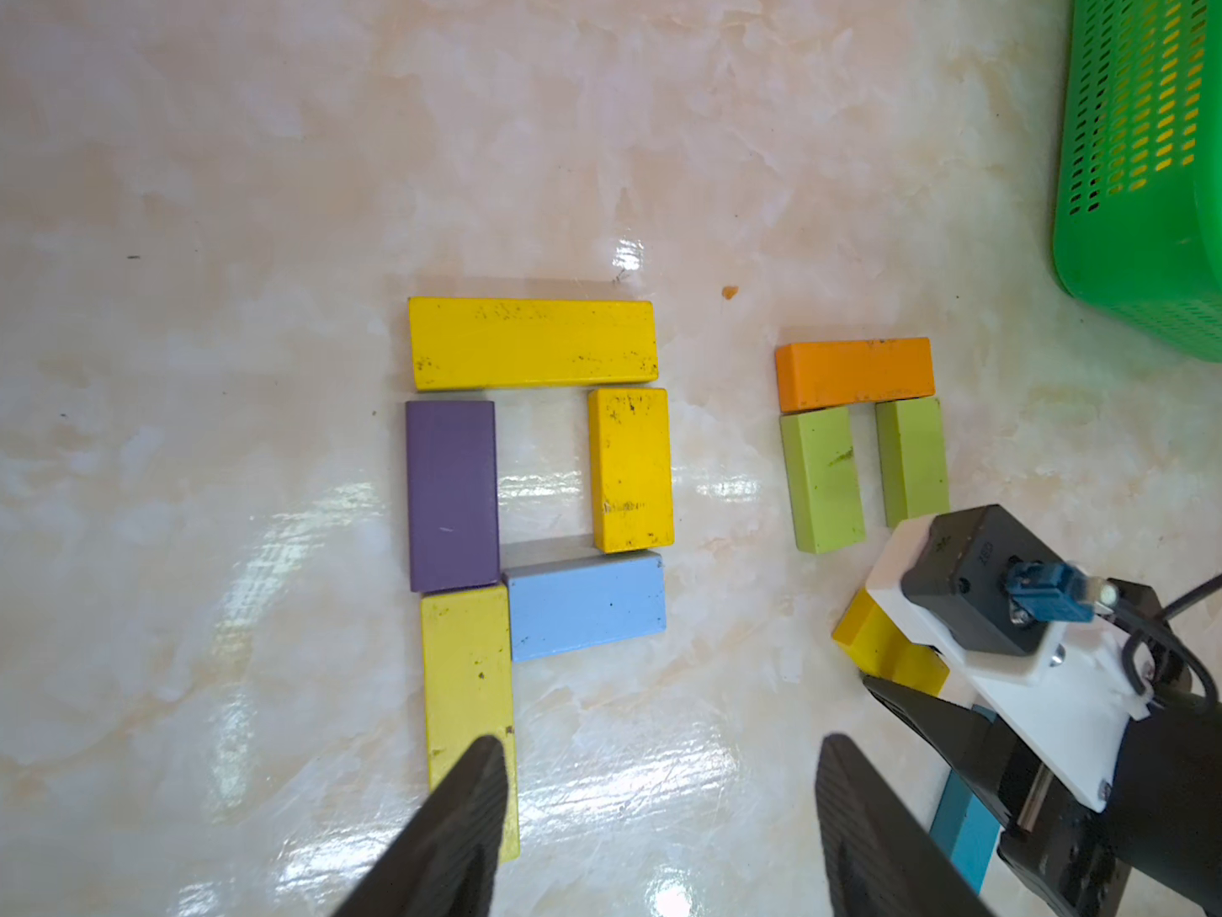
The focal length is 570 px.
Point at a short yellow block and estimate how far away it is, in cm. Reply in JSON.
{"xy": [629, 414], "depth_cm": 22.0}
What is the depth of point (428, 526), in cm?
19.0
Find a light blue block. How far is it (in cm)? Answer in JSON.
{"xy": [595, 600], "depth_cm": 21.2}
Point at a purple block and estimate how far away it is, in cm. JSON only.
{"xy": [449, 428], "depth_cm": 19.4}
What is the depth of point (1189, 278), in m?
0.28
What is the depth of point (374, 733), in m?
0.19
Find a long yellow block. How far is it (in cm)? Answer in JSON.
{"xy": [483, 343], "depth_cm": 19.9}
